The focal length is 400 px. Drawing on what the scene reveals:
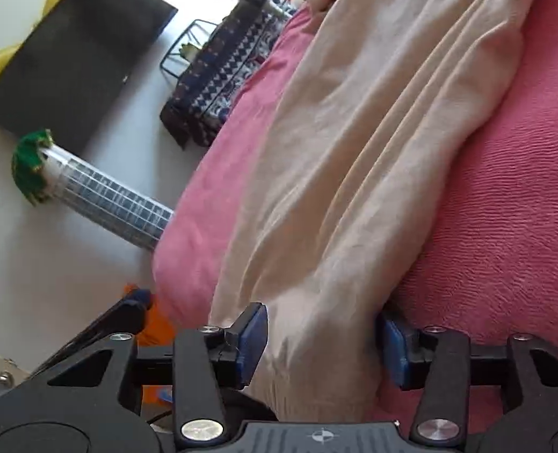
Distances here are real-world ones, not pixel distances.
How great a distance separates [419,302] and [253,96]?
1.857 ft

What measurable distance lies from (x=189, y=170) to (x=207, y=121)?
27.9cm

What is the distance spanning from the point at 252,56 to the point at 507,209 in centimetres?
162.7

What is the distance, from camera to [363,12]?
0.943ft

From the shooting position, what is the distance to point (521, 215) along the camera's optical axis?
0.126m

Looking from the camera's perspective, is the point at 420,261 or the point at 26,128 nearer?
the point at 420,261

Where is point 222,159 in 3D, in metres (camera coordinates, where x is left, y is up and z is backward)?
(0.087, 0.101, -0.598)

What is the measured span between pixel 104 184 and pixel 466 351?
1.393 m

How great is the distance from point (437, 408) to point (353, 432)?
0.057ft

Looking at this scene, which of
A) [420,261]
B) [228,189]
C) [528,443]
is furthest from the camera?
[228,189]

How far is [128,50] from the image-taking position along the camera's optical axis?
1.528 m

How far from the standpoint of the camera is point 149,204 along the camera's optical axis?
136.4 cm

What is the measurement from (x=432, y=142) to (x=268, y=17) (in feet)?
5.548

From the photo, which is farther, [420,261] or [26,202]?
[26,202]

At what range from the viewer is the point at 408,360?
0.094m

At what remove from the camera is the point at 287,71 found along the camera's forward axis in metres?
0.574

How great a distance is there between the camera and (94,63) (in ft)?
4.769

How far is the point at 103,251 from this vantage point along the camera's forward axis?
148.9 centimetres

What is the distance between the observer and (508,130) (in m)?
0.143

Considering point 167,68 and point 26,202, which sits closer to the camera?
point 26,202

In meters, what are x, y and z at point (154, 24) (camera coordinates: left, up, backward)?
(0.579, 0.896, -1.587)

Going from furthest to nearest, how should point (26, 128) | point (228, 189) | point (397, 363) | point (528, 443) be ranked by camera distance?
point (26, 128) > point (228, 189) > point (397, 363) > point (528, 443)

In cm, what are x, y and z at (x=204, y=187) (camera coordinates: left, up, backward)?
(11.1, 5.7, -59.2)
